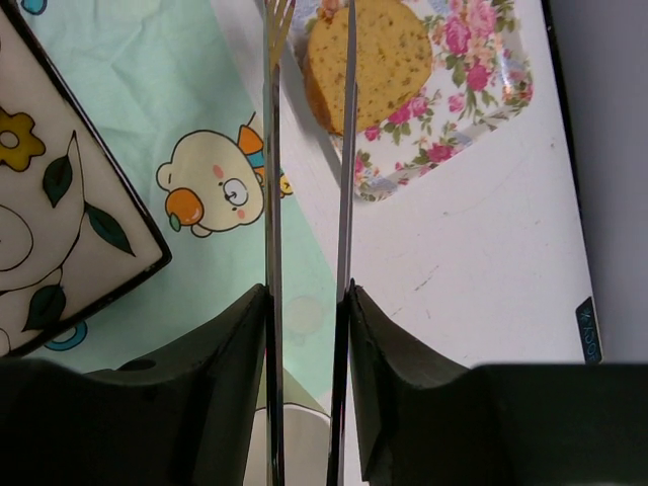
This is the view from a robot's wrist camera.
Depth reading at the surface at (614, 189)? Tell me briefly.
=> Close to 42.5 cm.
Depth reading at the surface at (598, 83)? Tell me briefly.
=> Close to 39.1 cm.
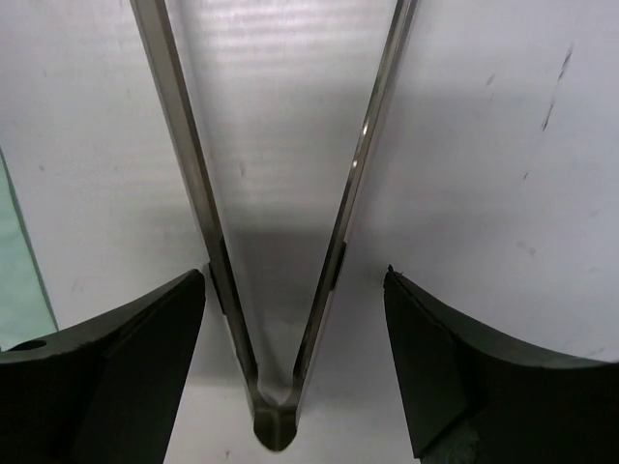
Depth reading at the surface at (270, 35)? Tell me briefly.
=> Close to 11.9 cm.
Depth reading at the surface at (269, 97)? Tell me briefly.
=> Close to 12.7 cm.
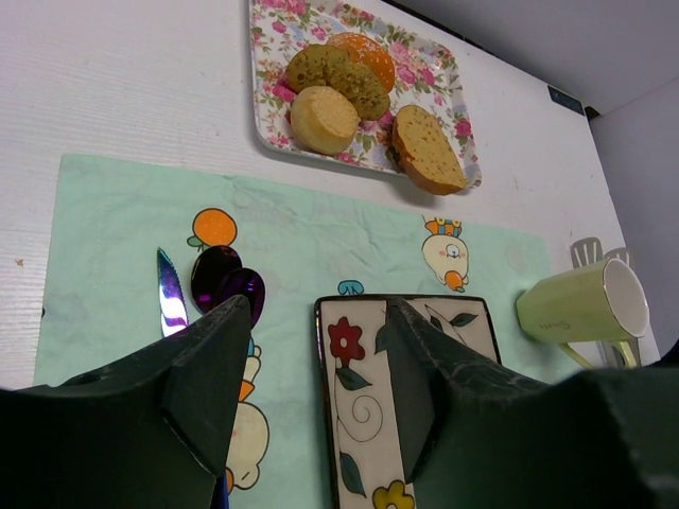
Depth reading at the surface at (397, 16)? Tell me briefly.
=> Close to 55.1 cm.
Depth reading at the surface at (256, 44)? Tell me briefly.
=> Close to 40.9 cm.
